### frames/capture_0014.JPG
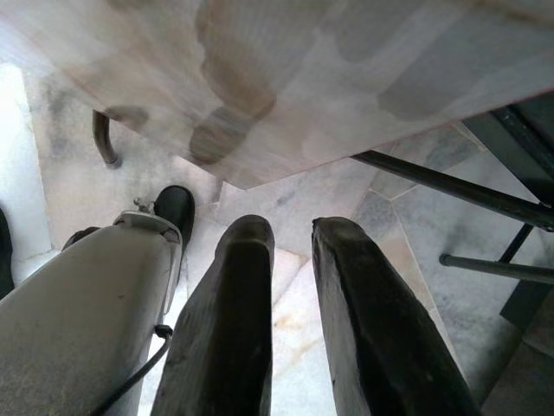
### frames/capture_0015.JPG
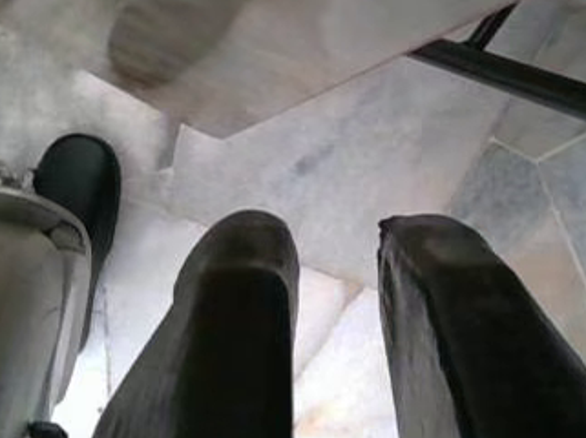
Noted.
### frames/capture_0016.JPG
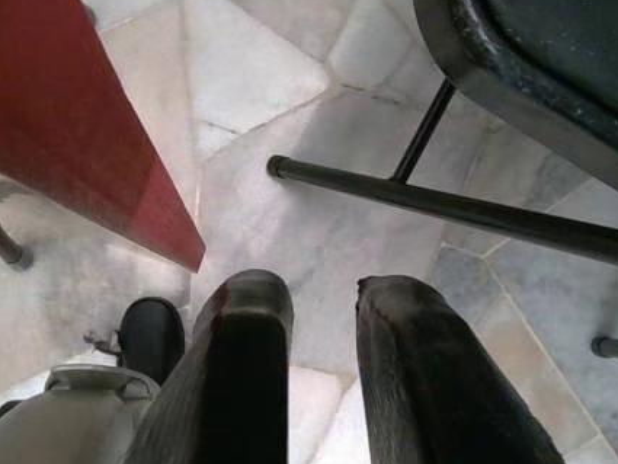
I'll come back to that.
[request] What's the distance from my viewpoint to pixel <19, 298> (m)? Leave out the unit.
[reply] 0.614
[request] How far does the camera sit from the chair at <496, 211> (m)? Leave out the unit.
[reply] 0.362
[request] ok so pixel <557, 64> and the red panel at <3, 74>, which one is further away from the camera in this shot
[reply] pixel <557, 64>
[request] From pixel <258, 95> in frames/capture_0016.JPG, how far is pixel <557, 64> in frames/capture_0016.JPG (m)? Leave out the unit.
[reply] 0.441
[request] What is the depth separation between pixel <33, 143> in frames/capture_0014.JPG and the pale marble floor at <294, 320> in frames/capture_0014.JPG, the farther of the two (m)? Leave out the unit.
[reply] 0.102
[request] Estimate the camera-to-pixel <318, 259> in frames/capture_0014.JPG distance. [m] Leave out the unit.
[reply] 0.095
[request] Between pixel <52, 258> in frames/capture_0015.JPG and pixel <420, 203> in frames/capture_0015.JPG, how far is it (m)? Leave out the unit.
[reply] 0.446
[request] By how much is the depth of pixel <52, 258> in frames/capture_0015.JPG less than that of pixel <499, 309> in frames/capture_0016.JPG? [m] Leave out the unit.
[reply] 0.404
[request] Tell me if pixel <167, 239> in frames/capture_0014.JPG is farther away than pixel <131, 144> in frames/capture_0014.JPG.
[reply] No.
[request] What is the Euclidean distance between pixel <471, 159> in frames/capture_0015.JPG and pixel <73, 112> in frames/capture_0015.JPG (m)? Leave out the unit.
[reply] 0.354
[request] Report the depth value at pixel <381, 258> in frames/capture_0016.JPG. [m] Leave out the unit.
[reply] 0.663
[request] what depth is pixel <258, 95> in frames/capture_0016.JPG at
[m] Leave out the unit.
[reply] 0.652
